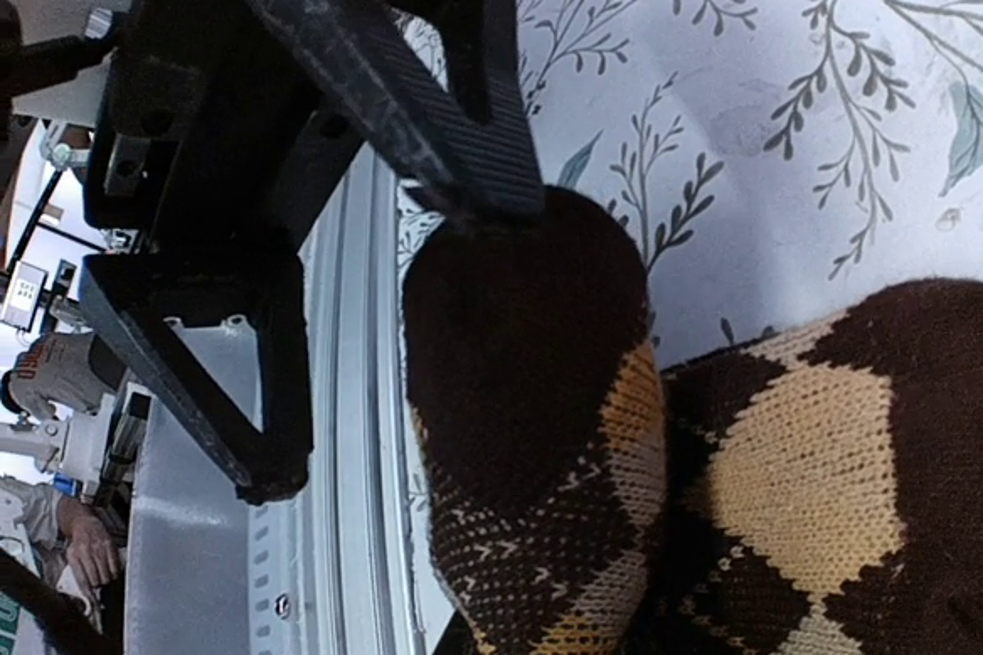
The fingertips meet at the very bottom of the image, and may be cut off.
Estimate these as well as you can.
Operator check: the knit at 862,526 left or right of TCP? Right.
